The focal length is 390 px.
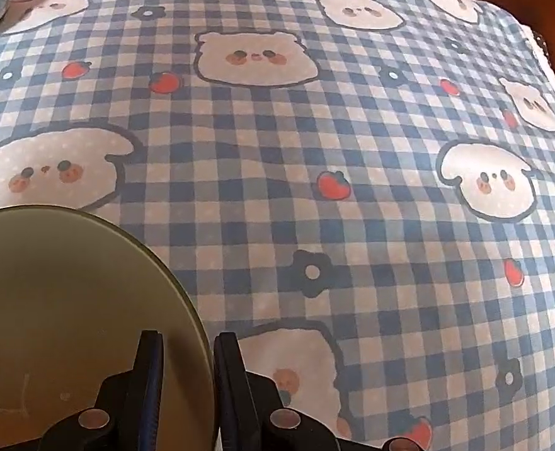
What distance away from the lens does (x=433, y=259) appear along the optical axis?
0.24m

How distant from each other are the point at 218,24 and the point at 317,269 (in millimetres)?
234

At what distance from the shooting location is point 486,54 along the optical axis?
0.40 metres

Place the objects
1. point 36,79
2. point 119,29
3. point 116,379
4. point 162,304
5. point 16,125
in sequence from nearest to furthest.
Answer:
point 116,379, point 162,304, point 16,125, point 36,79, point 119,29

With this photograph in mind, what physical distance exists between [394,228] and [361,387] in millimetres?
100

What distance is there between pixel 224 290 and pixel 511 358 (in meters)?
0.20

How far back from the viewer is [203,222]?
21.6 cm

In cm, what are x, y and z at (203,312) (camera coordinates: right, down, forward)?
(-3.7, 4.4, 19.3)

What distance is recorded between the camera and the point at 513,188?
0.29 meters

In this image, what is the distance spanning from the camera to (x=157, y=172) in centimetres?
22.6

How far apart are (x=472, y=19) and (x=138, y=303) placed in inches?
21.22

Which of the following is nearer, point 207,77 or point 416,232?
point 416,232

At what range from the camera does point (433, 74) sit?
0.34 m

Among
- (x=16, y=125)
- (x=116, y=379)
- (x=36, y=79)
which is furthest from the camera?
(x=36, y=79)

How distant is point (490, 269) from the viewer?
0.24 metres

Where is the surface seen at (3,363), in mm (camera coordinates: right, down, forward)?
(-102, 53, 114)

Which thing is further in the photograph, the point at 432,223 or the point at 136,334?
the point at 432,223

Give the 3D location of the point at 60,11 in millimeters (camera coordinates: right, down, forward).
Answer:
(-198, -218, 296)

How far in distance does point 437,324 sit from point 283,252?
0.10m

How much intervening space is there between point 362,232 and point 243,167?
0.273 ft

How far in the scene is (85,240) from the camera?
0.372 ft

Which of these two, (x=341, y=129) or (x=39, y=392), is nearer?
(x=39, y=392)

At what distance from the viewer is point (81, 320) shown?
0.399 feet
